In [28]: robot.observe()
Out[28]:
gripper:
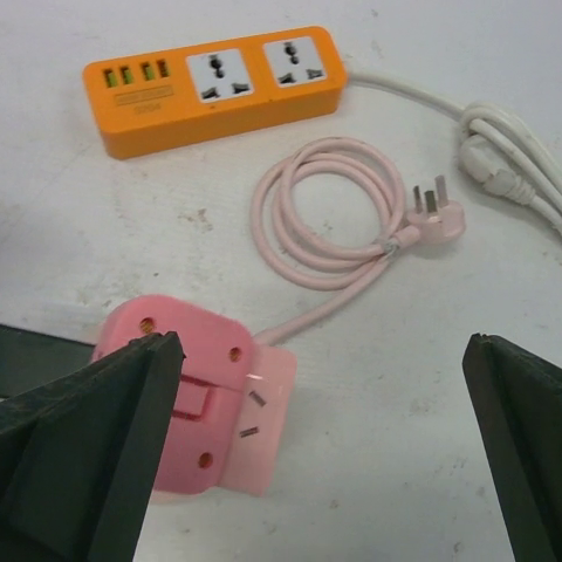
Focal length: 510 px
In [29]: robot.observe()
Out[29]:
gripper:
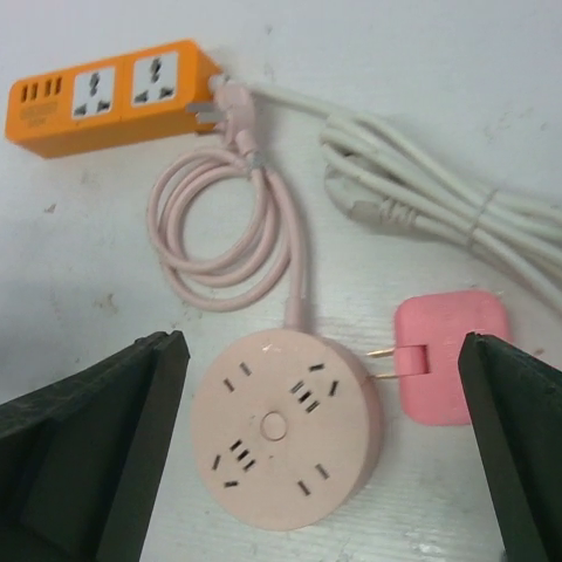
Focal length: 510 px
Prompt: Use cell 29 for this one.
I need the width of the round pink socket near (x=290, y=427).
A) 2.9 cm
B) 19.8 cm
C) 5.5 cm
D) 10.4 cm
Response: D)

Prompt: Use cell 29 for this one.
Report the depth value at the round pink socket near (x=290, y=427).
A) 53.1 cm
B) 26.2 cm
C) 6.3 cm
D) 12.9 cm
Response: B)

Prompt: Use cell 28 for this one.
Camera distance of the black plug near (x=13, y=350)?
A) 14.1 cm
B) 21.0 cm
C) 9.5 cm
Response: B)

